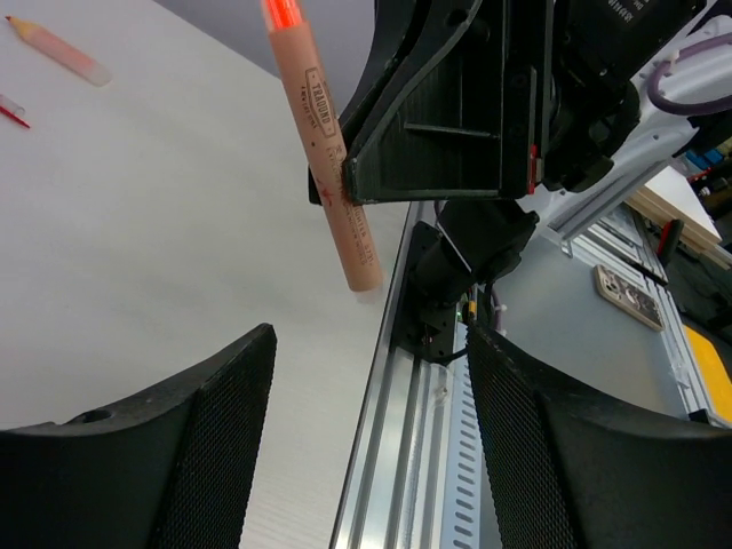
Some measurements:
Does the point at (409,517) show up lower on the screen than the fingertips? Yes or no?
Yes.
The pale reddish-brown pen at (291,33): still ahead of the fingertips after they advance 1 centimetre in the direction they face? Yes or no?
Yes.
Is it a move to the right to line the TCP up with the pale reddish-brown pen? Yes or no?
No.
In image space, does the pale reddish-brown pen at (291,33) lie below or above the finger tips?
Above.
